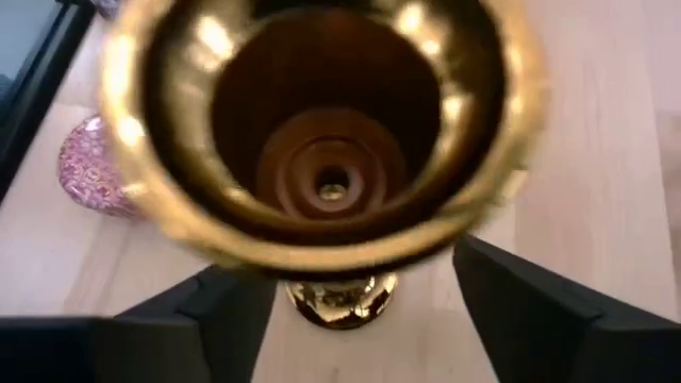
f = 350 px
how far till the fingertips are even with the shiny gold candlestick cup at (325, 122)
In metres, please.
0.007m
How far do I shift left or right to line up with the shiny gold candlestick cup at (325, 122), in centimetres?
1.5cm to the left
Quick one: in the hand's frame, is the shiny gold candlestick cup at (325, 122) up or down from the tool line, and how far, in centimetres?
3.8cm up
